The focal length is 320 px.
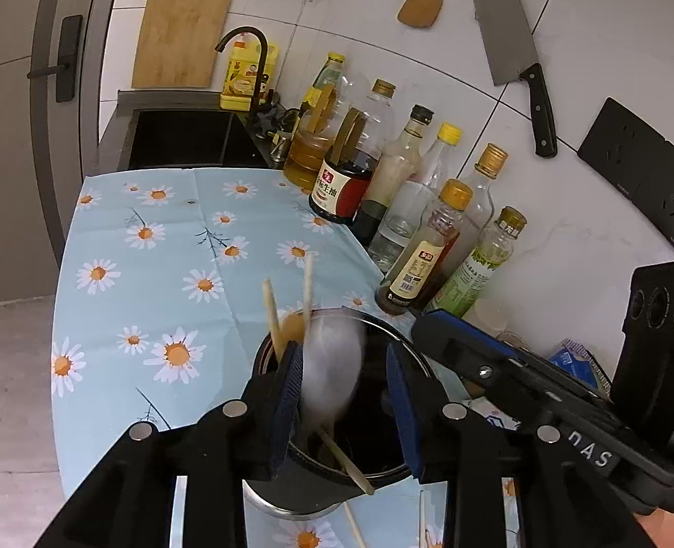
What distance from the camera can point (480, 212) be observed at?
0.360 metres

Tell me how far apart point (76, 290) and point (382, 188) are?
1.492 ft

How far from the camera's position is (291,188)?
0.607 m

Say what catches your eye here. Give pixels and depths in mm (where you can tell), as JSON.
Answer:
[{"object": "sink", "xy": [181, 139], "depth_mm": 833}, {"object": "black utensil pot", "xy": [384, 434]}, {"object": "daisy tablecloth", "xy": [150, 288], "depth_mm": 336}]

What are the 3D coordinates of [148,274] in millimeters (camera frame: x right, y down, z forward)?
(-237, 1, 349)

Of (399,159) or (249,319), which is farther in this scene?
(399,159)

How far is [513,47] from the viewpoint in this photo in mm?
294

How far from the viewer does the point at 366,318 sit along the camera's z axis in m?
0.193

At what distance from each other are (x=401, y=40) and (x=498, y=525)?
65.1 centimetres

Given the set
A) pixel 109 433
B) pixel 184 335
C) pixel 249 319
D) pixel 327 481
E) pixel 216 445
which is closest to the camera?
pixel 216 445

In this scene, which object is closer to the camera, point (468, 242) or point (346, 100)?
point (468, 242)

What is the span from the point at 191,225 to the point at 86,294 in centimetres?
19.3

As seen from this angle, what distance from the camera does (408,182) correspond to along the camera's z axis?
0.450 meters

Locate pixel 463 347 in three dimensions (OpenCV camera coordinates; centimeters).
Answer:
(5.3, 3.1, 12.5)

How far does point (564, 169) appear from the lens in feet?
0.970

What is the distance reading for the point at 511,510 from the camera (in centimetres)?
25.5

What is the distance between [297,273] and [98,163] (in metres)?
0.483

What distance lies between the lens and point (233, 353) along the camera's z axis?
32.0 cm
